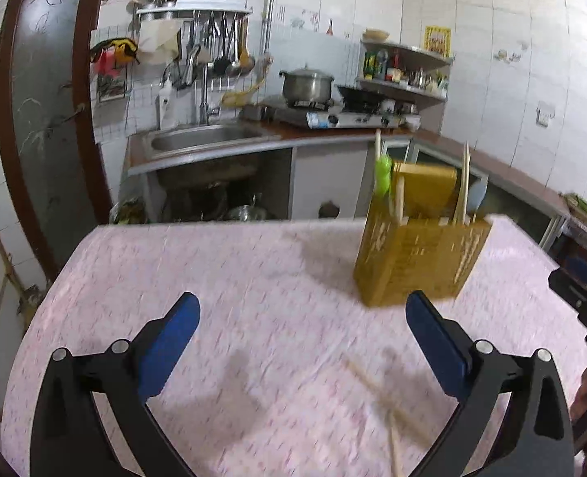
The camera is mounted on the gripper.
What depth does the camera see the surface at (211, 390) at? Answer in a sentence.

The z-distance from the camera to the surface at (211, 390) is 20.0cm.

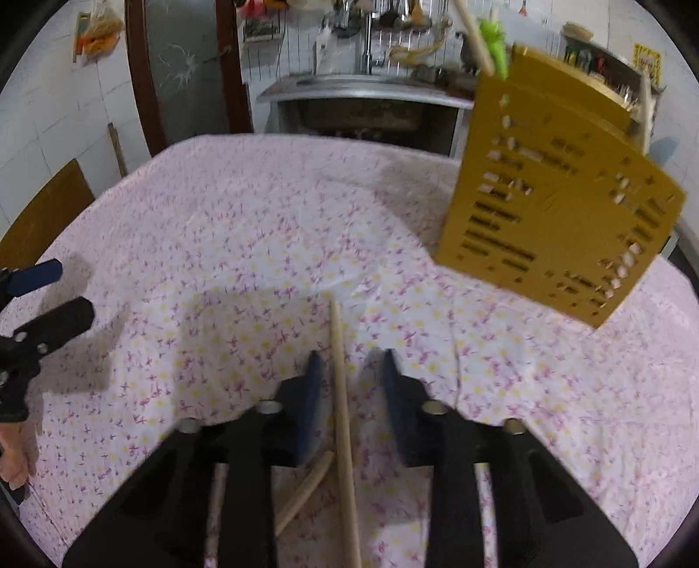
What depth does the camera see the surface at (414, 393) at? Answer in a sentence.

The z-distance from the camera to the surface at (414, 393) is 9.1cm.

